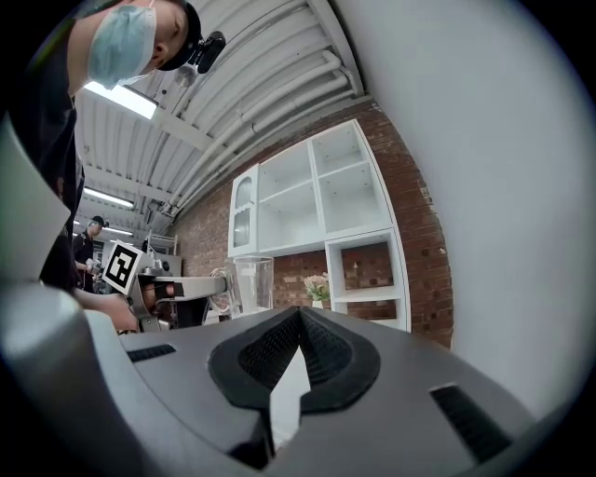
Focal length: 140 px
Q: Can you measure point (174, 235) to point (279, 267)? [metres]
A: 3.729
Q: checking depth order, point (377, 305) or point (248, 186) nearer the camera?
A: point (377, 305)
Q: Based on this photo, what's the distance between point (377, 305) and point (294, 223)? [metres]
A: 0.752
Q: What distance is point (294, 223) from the camera at? [metres]
A: 1.004
Q: Depth reading at point (279, 267)? [metres]
A: 1.098
